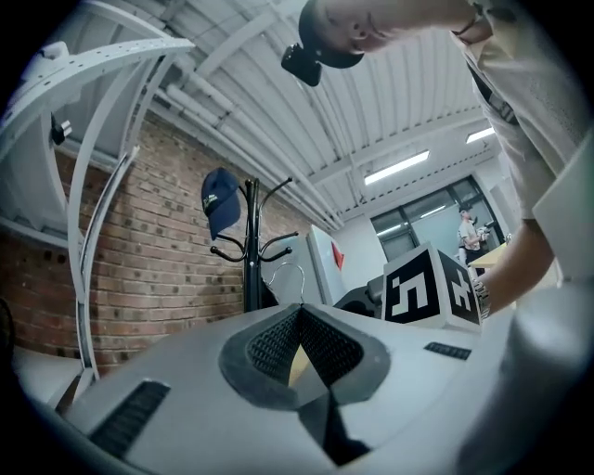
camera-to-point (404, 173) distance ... 2.72 meters
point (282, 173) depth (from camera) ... 1.58 meters
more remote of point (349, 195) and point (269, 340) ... point (349, 195)
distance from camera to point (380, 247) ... 3.33 meters
